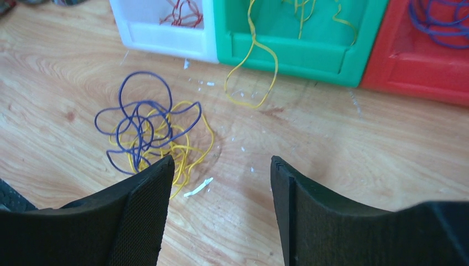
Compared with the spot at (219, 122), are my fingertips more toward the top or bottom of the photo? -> Bottom
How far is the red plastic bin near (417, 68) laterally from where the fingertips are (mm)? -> Right by 128 mm
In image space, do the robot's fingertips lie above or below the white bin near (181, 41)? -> Below
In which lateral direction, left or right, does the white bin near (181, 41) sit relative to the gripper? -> Left
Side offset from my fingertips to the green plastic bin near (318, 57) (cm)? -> Right by 7.1 cm
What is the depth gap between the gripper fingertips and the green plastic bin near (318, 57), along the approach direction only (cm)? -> About 7.8 cm
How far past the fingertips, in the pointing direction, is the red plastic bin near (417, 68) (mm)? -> About 50 mm
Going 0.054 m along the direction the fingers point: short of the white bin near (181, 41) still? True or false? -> True
